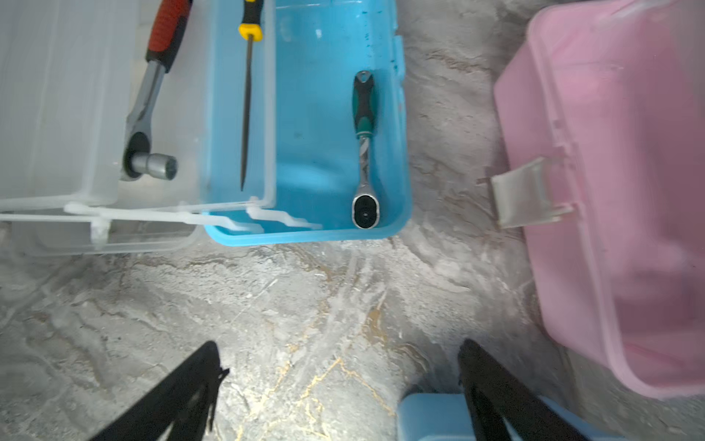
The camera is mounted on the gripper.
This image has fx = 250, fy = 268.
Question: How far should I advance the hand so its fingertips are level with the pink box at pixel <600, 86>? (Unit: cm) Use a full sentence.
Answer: For the fingertips to be even with the pink box at pixel <600, 86>, the arm must advance 23.0cm.

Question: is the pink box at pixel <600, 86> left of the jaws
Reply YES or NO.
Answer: NO.

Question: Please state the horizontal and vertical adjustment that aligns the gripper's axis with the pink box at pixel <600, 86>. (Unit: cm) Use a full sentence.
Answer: The sideways and vertical offset from the gripper's axis to the pink box at pixel <600, 86> is 27.1cm to the right and 8.6cm up.

